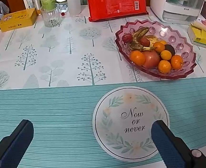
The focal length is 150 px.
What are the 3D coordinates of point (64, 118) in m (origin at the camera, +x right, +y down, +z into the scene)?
(-0.096, 0.086, 0.353)

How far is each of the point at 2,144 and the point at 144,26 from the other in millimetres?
551

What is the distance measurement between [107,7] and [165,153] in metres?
0.589

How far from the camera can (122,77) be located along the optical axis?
0.434 m

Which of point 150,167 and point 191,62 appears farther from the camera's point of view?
point 191,62

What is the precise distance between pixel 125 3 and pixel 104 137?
21.24 inches

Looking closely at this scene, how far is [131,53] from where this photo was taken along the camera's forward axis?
396 mm

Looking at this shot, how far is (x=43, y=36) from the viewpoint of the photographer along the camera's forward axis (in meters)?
0.533

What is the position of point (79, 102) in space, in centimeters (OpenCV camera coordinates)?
(-6.1, 4.9, 38.1)

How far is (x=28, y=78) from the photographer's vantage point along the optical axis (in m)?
0.417

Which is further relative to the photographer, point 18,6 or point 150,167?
point 18,6

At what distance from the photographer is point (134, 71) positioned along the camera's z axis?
44.8 cm

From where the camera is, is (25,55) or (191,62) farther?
(25,55)

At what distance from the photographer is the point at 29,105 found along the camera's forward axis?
36.5 cm

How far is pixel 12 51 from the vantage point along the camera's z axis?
1.584 feet

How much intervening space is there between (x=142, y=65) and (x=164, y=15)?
381 millimetres

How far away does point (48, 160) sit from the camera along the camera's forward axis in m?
0.291
